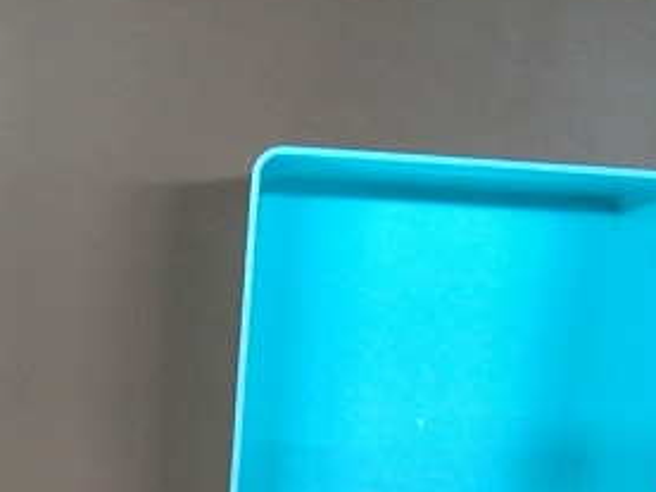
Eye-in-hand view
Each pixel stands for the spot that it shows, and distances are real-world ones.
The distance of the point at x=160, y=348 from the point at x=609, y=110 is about 0.307 m.
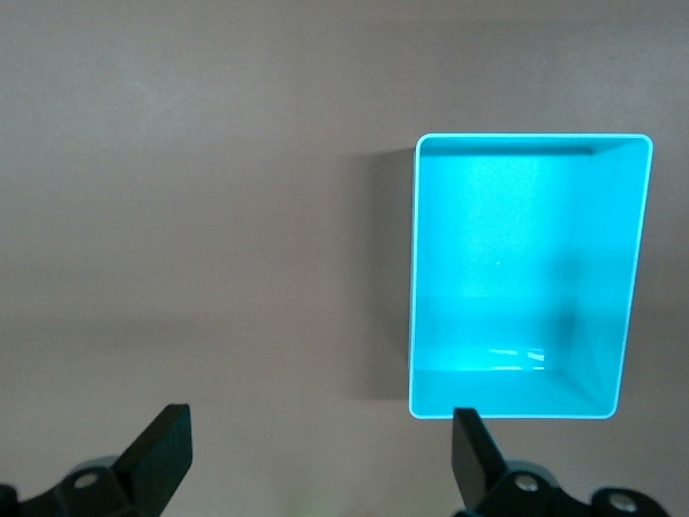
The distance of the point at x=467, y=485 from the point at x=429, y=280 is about 0.460 m.
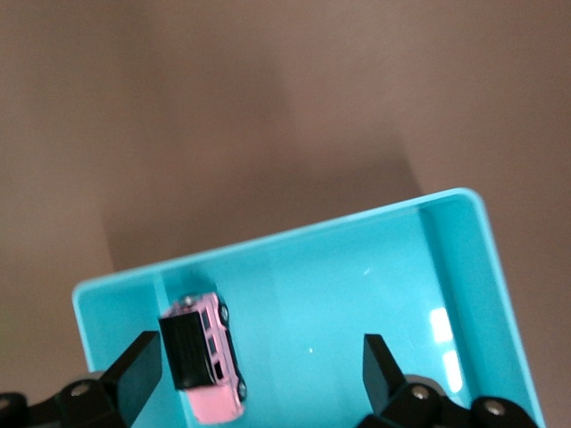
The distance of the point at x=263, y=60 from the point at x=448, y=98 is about 0.200 m.
